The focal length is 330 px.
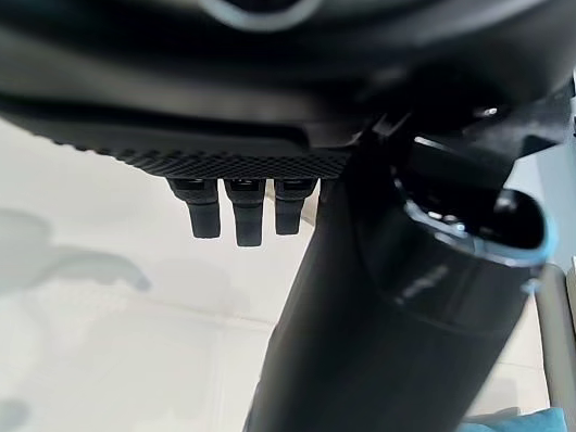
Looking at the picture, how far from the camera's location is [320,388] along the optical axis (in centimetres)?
7.6

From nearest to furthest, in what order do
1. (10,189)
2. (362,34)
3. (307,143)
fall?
(362,34), (307,143), (10,189)

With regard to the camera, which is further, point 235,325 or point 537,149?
point 235,325

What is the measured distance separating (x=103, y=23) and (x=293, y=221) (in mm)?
118

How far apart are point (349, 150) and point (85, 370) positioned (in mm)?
332

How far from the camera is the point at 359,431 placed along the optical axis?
7.4 cm

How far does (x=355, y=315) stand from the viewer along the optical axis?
0.217ft

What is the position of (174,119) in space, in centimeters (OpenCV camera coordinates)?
(-2.1, -1.8, 6.2)

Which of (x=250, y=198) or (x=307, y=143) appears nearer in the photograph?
(x=307, y=143)

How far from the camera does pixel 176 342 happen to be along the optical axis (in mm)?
345

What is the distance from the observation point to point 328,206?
0.255 ft

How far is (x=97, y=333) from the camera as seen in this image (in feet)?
0.990

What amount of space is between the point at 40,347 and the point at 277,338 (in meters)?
0.280

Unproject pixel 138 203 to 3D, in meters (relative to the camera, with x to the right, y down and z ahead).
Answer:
(-0.152, -0.013, 0.333)

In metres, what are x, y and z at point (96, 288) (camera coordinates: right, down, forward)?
(-0.178, 0.067, 0.303)

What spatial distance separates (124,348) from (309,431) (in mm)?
294

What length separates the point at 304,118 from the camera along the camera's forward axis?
0.061m

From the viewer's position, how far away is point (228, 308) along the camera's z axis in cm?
38.3

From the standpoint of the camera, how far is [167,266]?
1.134ft

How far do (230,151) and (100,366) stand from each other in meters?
0.317

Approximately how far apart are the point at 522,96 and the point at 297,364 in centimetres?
7.2

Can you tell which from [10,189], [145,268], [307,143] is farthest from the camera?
[145,268]

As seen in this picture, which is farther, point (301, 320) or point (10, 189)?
point (10, 189)
